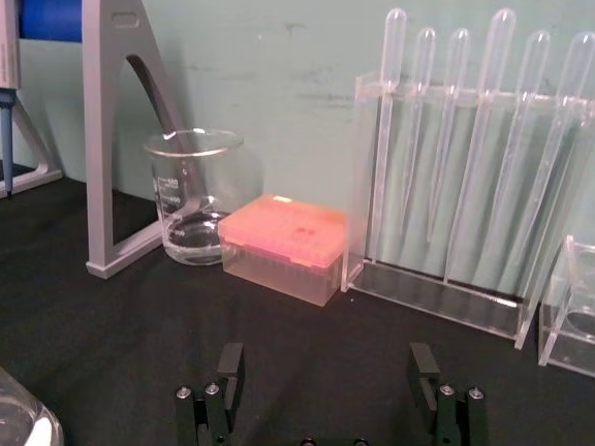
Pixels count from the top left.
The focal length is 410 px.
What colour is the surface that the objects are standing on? Black
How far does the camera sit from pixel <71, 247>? 44.1 cm
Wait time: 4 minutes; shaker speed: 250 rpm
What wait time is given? 4 minutes
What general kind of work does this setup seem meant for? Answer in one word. Labwork
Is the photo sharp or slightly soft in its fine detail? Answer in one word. Soft
